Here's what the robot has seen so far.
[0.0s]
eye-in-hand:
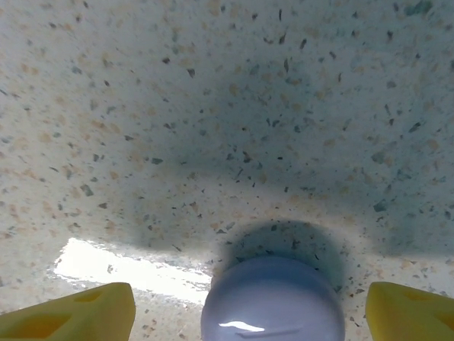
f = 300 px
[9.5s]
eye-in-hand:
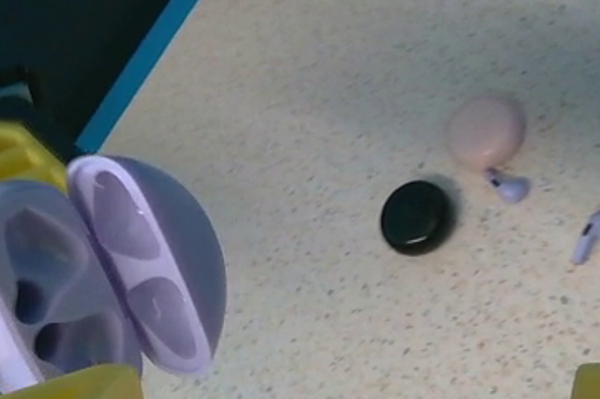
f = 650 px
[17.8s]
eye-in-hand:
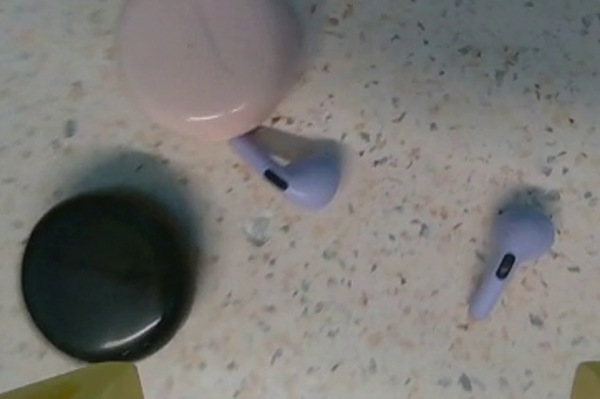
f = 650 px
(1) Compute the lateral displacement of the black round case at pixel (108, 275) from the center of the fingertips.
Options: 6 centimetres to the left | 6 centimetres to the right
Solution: 6 centimetres to the left
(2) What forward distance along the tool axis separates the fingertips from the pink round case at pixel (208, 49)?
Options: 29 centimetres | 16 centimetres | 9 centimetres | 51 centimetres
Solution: 9 centimetres
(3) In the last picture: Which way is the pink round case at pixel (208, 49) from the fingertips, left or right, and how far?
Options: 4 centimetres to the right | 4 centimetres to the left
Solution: 4 centimetres to the left
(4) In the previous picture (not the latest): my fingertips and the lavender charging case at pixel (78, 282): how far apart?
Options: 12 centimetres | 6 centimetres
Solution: 6 centimetres
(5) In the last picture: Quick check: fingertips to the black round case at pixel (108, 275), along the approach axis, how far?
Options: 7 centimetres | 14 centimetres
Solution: 7 centimetres
